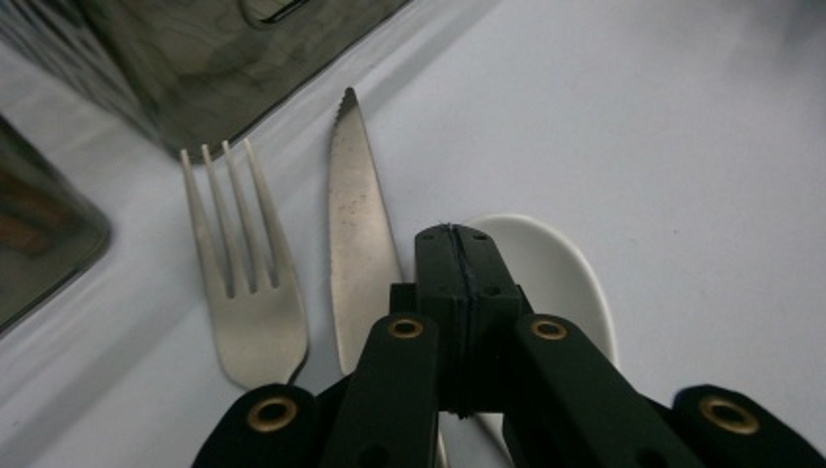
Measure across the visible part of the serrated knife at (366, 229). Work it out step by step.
True size ≈ 1.8 cm
Endpoints: (330, 231), (390, 229)
Size in pixels = sqrt((390 - 330)^2 + (231 - 229)^2) = 60 px
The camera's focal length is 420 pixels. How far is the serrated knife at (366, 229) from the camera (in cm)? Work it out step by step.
Depth = focal length * true size / size in pixels = 420 * 1.8 / 60 = 12.6 cm
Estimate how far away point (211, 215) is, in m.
0.129
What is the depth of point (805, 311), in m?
0.131
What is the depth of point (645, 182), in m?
0.151
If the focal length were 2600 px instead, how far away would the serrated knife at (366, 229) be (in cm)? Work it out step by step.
Depth = focal length * true size / size in pixels = 2600 * 1.8 / 60 = 78.0 cm
